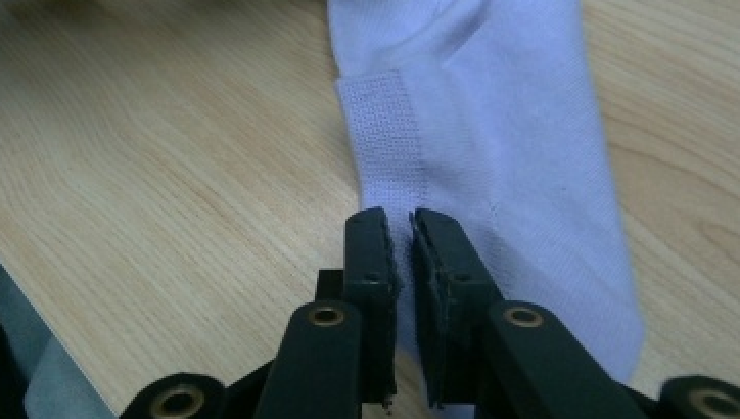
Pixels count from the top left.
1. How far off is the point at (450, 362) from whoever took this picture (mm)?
72 millimetres
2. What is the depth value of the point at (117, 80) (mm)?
146 millimetres
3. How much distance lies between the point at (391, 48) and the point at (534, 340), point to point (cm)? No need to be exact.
10 centimetres
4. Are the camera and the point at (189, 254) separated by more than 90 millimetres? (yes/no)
yes
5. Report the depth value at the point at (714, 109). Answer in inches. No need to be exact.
5 inches
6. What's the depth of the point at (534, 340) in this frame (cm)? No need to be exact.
6 centimetres
